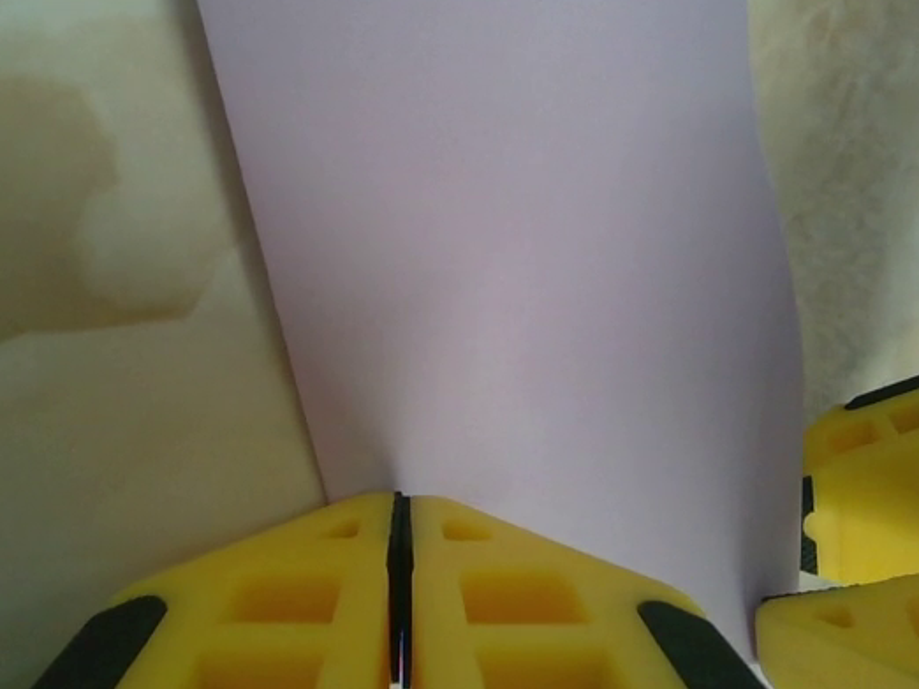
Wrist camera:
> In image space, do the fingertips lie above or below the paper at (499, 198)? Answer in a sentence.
In the shot, the fingertips are below the paper at (499, 198).
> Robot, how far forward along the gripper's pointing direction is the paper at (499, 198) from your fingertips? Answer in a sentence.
Measured along the approach axis, the fingertips are short of the paper at (499, 198) by 2 cm.
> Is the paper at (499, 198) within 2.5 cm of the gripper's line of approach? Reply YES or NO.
NO
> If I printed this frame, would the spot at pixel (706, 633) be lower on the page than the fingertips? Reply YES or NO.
YES.
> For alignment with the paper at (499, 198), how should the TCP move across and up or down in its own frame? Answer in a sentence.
In the gripper frame, pointing the fingers straight at the paper at (499, 198) calls for a shift of 1 cm to the right and 4 cm up.
